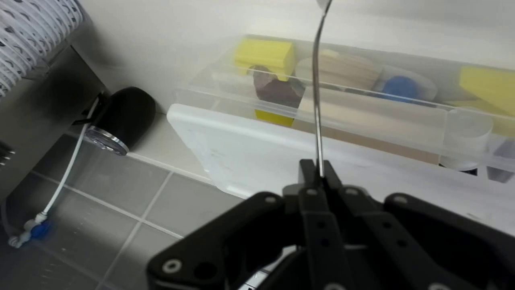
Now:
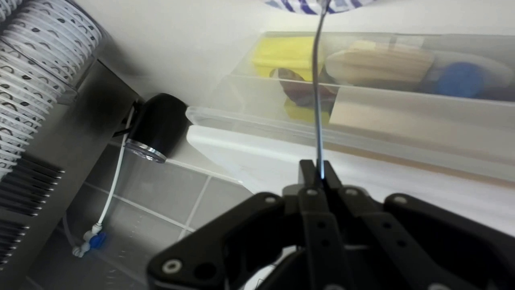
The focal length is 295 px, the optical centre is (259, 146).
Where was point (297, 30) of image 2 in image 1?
[274, 35]
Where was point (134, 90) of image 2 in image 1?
[101, 81]
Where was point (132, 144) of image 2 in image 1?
[96, 132]
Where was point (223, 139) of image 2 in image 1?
[203, 116]
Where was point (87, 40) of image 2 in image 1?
[68, 20]
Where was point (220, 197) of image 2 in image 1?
[180, 192]
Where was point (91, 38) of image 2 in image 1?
[73, 19]
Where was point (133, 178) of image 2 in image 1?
[88, 169]
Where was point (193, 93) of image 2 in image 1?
[165, 89]
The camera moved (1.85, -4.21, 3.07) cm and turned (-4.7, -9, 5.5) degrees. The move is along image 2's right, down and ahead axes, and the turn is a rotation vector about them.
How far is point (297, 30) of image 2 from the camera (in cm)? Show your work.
Same point in image 1: (274, 35)
Lens distortion: small
Without the rotation = (274, 35) rotated by (4.7, 9, -5.5) degrees = (310, 1)
Shift in y = 1 − 30 = -29 px
Pixels from centre = 1 − 146 = -145 px
Depth = (focal length × move down − pixels from centre × move ahead) / shift = (295 × (-4.21) − (-145) × 3.07) / (-29) = (-1241.95 − (-445.15)) / (-29) = -796.8 / (-29) = 27.5 cm
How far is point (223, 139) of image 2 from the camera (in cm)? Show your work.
Same point in image 1: (203, 116)
Lens distortion: small
Without the rotation = (203, 116) rotated by (4.7, 9, -5.5) degrees = (246, 95)
Shift in y = 95 − 139 = -44 px
Pixels from centre = 95 − 146 = -51 px
Depth = (focal length × move down − pixels from centre × move ahead) / shift = (295 × (-4.21) − (-51) × 3.07) / (-44) = (-1241.95 − (-156.57)) / (-44) = -1085.38 / (-44) = 24.7 cm
